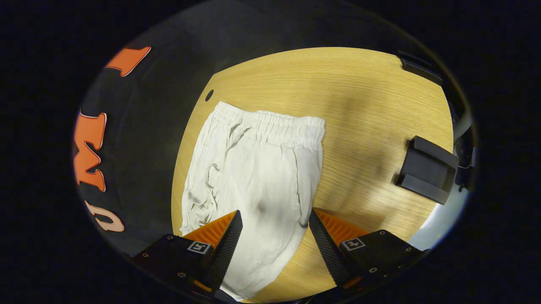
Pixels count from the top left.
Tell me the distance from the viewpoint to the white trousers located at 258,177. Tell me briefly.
0.182 m from the camera.
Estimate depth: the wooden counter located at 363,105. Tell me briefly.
0.121 m.
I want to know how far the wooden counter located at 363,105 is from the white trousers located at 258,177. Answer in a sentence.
It comes to 0.171 m.
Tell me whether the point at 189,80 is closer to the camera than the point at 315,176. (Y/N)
N
